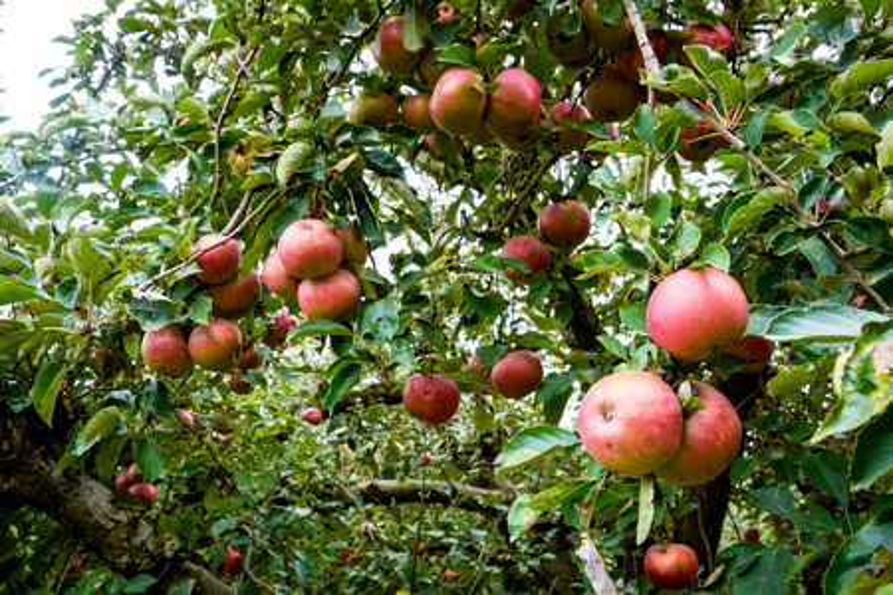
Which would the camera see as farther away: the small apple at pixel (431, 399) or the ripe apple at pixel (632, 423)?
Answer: Farther: the small apple
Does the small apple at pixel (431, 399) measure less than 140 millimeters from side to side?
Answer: Yes
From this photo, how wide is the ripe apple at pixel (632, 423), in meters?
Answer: roughly 0.08 meters
